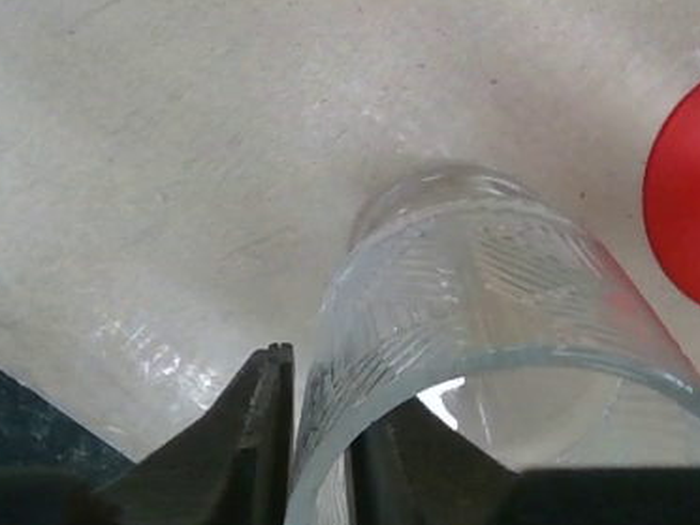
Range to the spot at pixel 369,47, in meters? Roughly 0.211m
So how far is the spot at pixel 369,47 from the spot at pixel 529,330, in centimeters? Roughly 12.1cm
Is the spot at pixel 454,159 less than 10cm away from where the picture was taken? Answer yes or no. No
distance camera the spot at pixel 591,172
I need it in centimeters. Roughly 22.5cm
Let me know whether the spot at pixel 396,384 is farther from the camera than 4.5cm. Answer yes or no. Yes
